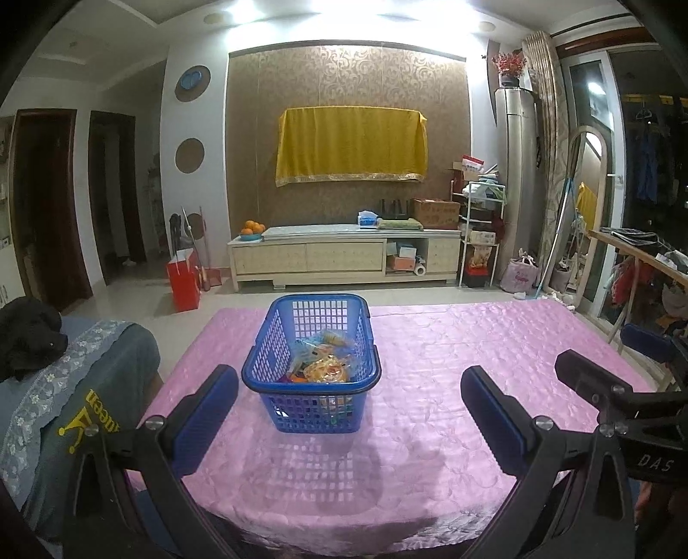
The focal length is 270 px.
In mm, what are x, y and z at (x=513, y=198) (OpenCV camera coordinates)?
(1281, -697, 1664)

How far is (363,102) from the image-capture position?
1684mm

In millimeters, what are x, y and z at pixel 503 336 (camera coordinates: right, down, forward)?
(391, 123, 574)

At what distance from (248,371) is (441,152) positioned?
85.03 inches

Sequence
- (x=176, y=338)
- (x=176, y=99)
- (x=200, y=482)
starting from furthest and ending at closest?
(x=176, y=99), (x=176, y=338), (x=200, y=482)

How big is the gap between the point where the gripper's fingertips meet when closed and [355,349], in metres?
0.36

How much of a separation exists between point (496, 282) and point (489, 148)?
116.6cm

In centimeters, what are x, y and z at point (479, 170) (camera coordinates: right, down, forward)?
(103.8, -92.8, 175.5)

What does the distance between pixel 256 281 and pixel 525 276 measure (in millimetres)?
2117

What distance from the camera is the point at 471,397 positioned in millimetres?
93

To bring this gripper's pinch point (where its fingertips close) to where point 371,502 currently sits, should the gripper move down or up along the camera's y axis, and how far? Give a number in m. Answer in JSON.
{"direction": "down", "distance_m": 0.233}

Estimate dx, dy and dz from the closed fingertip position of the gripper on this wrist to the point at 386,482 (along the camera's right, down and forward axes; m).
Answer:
(0.051, 0.221, 0.144)

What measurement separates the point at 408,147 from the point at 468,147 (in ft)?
1.88

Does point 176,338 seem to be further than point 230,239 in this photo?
No

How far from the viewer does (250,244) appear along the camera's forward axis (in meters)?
1.74

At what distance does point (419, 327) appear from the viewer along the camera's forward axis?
25.05 inches

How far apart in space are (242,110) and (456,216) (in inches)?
74.61

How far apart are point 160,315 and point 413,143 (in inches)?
89.26

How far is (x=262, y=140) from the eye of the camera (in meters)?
1.77

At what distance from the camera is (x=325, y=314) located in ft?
1.73

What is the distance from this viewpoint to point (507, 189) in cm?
168.1

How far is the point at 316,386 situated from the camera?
0.29 m

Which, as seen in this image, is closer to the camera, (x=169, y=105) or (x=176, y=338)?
(x=176, y=338)

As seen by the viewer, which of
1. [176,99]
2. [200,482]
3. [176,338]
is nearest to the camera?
[200,482]

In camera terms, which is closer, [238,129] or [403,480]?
[403,480]

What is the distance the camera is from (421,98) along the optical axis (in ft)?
5.48

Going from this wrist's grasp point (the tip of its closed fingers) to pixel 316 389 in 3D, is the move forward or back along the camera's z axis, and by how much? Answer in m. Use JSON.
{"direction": "forward", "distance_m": 0.155}
